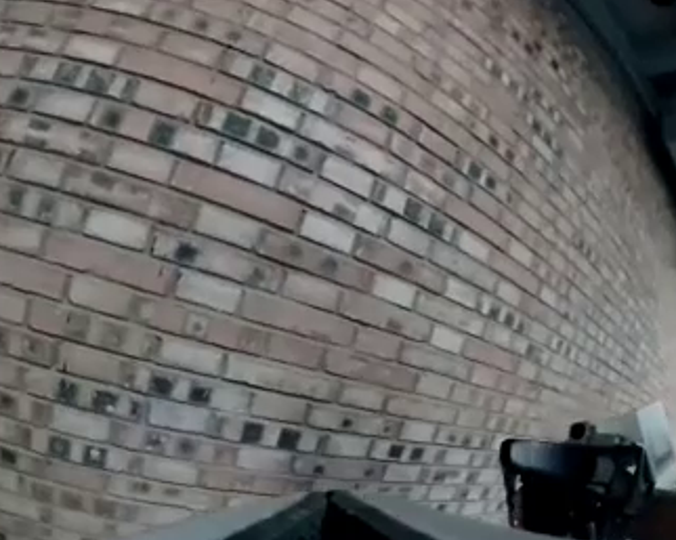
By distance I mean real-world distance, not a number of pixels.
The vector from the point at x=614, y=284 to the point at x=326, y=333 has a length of 130.2 cm.
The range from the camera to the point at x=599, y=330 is 107.2 cm.
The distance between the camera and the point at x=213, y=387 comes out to 53.3 cm.
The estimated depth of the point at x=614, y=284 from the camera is 112.3 cm.
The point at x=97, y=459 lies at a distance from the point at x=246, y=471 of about 30.1 cm.
